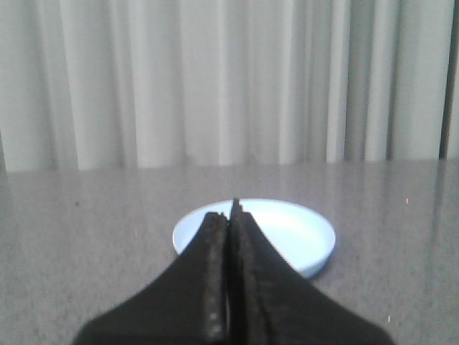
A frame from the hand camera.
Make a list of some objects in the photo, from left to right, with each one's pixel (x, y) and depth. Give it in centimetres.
- white curtain: [84, 85], 72.3 cm
- light blue bowl: [305, 239], 41.9 cm

